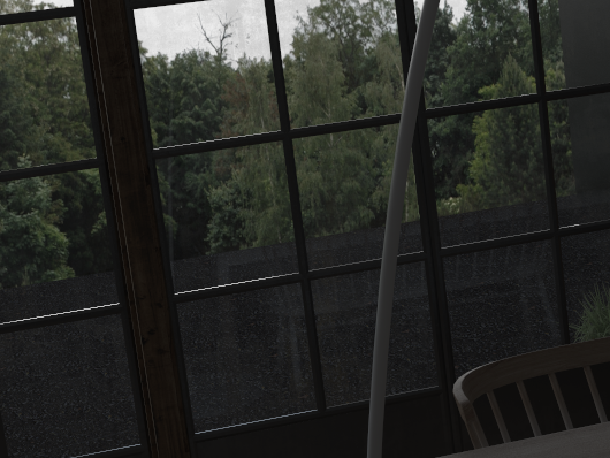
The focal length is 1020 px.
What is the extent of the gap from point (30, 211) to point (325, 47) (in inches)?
38.6

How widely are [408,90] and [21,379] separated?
6.57ft

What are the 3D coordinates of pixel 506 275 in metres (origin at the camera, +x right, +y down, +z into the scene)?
(0.63, 0.15, 3.22)

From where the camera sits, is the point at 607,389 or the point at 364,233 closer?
the point at 364,233

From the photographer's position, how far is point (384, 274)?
53.3 inches

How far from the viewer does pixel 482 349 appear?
324cm

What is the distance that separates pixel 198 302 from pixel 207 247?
0.16 metres

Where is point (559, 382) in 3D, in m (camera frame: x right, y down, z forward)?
(0.82, 0.49, 3.31)

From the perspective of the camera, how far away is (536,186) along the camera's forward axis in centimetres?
321

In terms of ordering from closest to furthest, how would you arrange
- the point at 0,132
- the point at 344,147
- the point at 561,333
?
the point at 0,132 → the point at 344,147 → the point at 561,333

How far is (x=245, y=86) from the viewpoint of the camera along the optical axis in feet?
9.72

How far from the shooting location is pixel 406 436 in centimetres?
322

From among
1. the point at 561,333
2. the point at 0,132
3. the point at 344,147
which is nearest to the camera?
the point at 0,132

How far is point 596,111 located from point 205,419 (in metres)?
1.54

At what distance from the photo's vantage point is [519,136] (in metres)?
3.17

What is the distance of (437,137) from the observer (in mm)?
3113

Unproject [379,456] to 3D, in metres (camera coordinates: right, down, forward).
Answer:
(0.10, 0.31, 1.42)

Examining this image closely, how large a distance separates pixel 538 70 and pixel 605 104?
0.84 feet

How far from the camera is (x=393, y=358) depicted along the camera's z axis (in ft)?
10.4

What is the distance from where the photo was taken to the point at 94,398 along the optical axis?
9.82 feet

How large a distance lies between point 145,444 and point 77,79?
1094 mm

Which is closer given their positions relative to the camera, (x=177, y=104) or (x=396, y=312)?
(x=177, y=104)

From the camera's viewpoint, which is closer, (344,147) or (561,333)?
(344,147)
